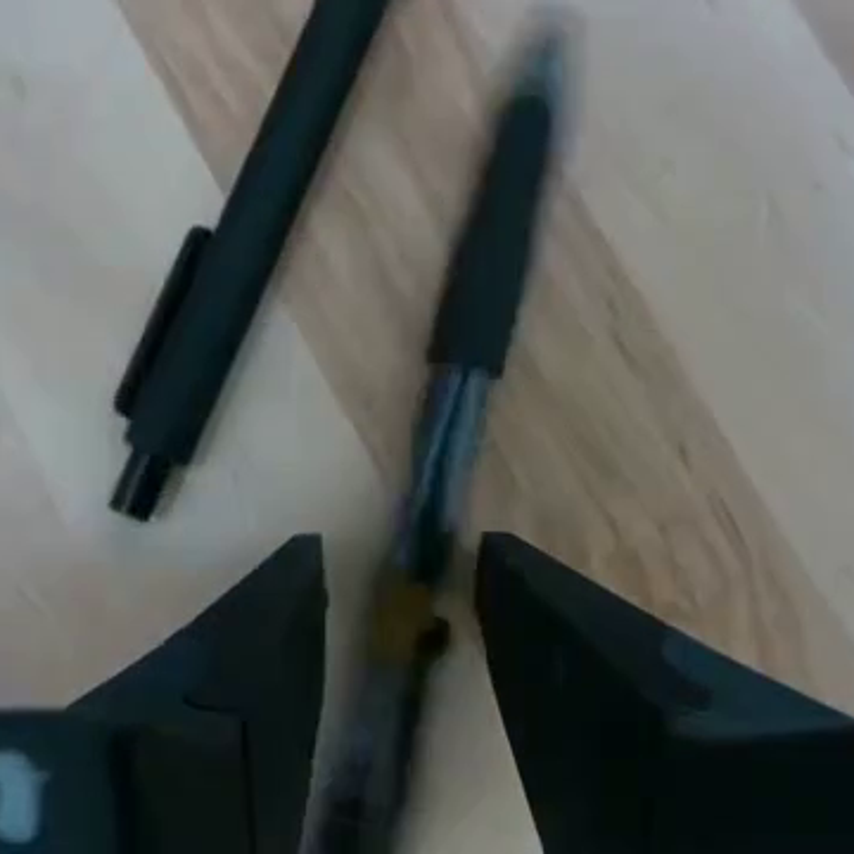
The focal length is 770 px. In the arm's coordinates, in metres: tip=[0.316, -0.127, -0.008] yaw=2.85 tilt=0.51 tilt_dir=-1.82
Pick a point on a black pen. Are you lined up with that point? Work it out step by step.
Black pen: at (406, 636)
Where the gripper would land: (410, 568)
Offset right in the picture ≈ 0.000 m
Offset up in the picture ≈ -0.009 m
Picture right, in the arm's axes = (cos(yaw), sin(yaw)) = (cos(2.85), sin(2.85)) = (-0.958, 0.287)
Picture up, in the arm's axes = (-sin(yaw), cos(yaw)) = (-0.287, -0.958)
Move = offset right * picture right + offset up * picture up = 0.000 * (-0.958, 0.287) + (-0.009) * (-0.287, -0.958) = (0.003, 0.009) m
Target = tip + move = (0.316, -0.127) + (0.003, 0.009) = (0.319, -0.118) m
Length of the move = sqrt(0.003^2 + 0.009^2) = 0.009 m
Lined up (within 0.02 m)? 0.009 < 0.02, so yes
